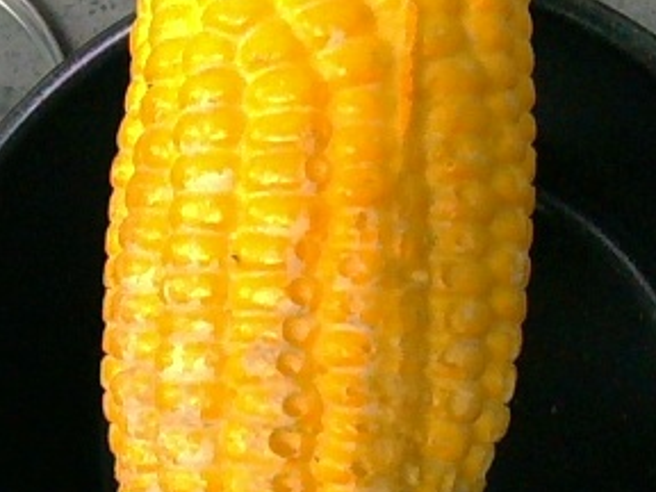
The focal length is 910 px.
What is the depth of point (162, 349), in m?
0.092
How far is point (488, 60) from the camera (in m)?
0.093
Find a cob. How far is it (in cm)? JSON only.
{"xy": [324, 199], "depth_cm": 8.7}
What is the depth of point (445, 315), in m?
0.091
